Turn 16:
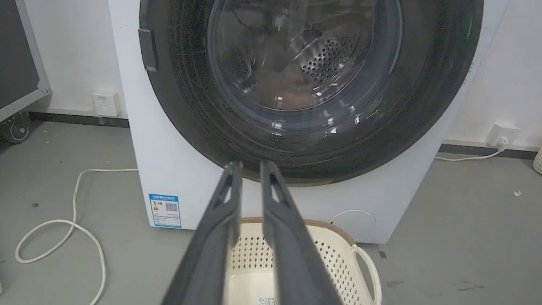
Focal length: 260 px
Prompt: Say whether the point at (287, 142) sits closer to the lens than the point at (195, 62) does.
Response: No

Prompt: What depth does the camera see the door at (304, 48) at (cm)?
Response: 46.1 cm

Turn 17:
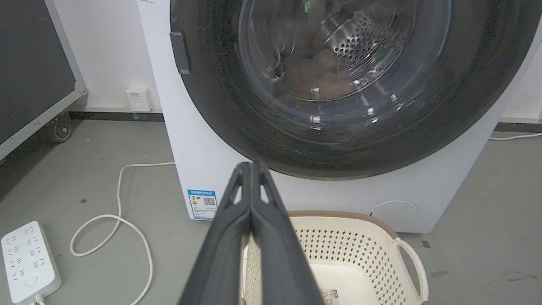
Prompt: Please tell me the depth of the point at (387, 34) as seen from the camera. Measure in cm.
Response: 42.4 cm

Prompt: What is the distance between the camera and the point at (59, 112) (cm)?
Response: 94.8 cm

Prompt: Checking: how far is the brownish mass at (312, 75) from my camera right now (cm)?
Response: 47.6 cm

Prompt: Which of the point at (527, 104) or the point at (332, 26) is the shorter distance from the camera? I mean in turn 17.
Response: The point at (332, 26)

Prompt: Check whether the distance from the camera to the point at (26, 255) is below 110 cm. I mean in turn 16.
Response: Yes

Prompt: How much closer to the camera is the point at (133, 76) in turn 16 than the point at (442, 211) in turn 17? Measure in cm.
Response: 17.8 cm

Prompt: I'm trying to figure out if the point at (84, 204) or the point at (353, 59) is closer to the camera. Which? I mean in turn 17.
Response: The point at (353, 59)

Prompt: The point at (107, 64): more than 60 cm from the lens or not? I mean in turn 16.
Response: Yes

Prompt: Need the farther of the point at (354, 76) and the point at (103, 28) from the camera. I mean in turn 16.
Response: The point at (103, 28)

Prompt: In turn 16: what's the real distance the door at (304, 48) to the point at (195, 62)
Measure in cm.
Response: 19.2 cm

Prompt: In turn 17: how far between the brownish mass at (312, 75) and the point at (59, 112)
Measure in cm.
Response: 101.4 cm

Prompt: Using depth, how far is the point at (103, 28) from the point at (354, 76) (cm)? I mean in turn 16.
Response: 93.7 cm

